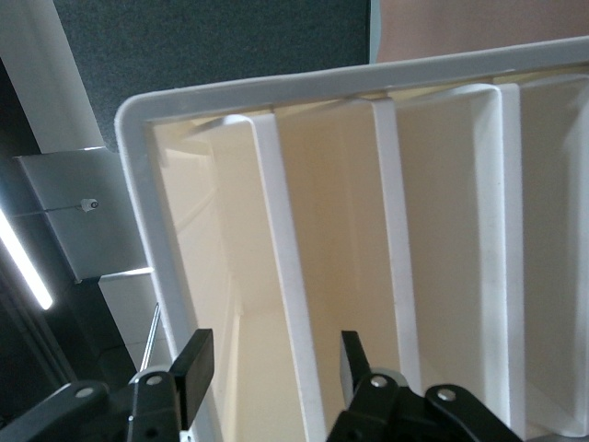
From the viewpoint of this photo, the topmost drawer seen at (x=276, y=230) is 18.1 centimeters away.
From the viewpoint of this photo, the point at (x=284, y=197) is 17.8 centimeters away.
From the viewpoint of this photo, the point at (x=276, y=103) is 17.9 centimeters away.
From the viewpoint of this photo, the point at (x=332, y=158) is 23.2 centimeters away.
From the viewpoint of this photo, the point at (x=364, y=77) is 18.2 centimeters away.
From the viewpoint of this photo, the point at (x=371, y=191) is 22.0 centimeters away.
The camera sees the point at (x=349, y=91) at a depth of 18.2 centimeters.
